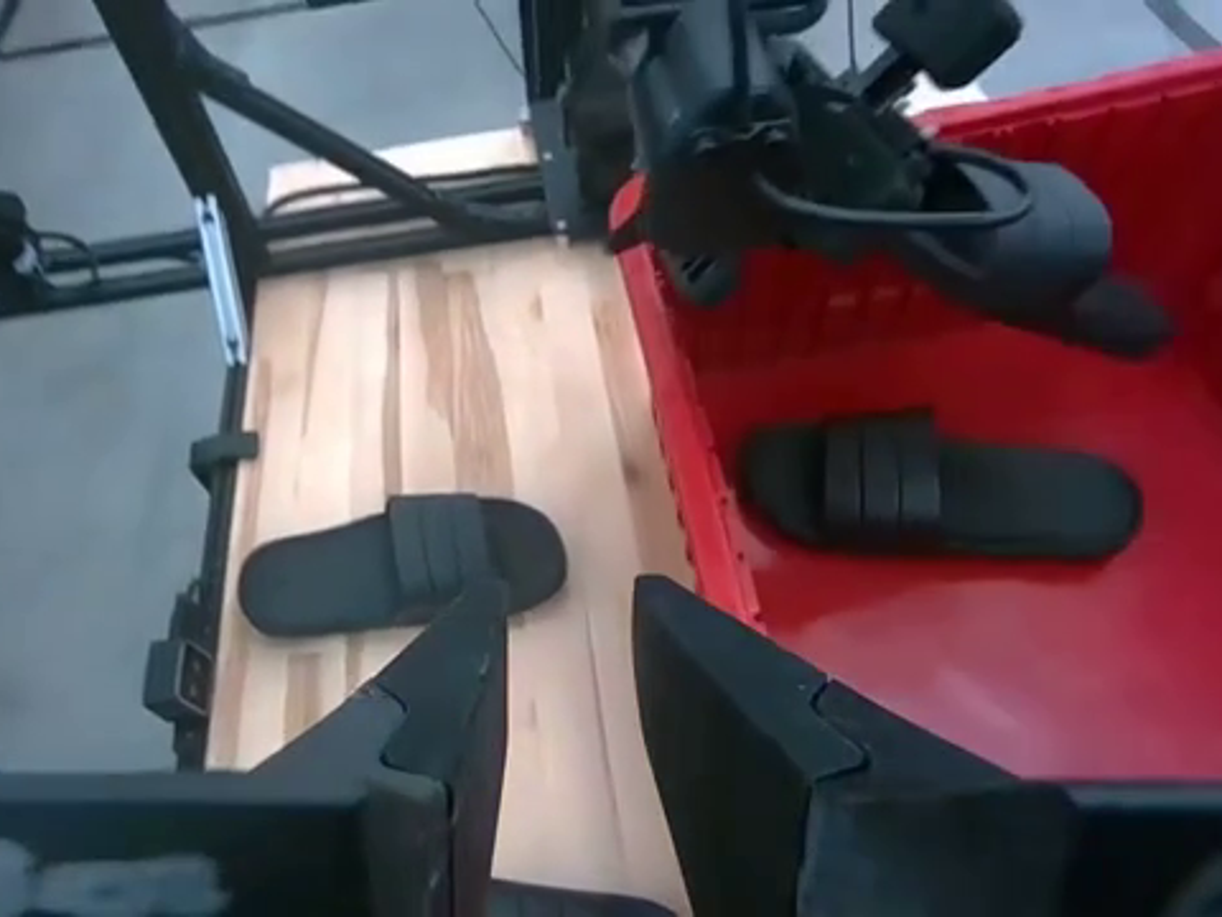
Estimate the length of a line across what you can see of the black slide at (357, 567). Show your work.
True span ≈ 23.9 cm
Edges: (239, 583), (562, 540)
Span in the image = √((562 - 239)² + (583 - 540)²) = 326 px
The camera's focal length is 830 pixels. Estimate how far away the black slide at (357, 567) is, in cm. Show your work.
Distance from the camera = focal length · true span / span in the image = 830 · 23.9 / 326 = 60.8 cm
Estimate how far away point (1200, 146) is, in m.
0.538
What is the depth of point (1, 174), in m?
2.563
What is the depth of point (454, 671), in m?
0.075
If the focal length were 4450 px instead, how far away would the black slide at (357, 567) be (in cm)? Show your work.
Distance from the camera = focal length · true span / span in the image = 4450 · 23.9 / 326 = 326.2 cm
